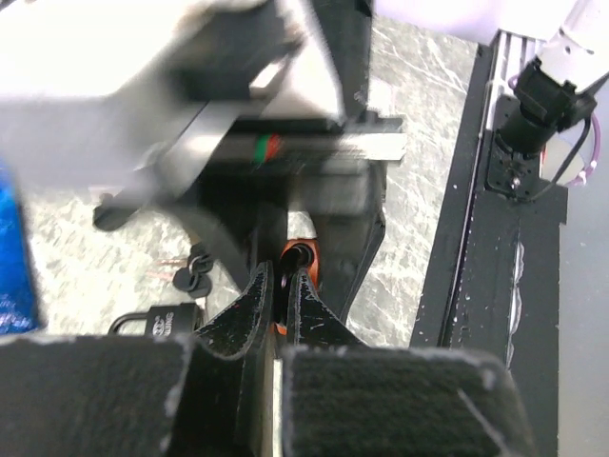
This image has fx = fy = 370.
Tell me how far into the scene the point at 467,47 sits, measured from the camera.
It's roughly 671 millimetres from the lens.
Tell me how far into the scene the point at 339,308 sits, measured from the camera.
It's roughly 158 millimetres from the lens.
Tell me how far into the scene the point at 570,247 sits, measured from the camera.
It's roughly 471 millimetres from the lens.
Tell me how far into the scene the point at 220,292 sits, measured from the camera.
It's roughly 413 millimetres from the lens.
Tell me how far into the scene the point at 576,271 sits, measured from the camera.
It's roughly 454 millimetres from the lens.
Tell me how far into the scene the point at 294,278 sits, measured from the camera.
It's roughly 125 millimetres from the lens.
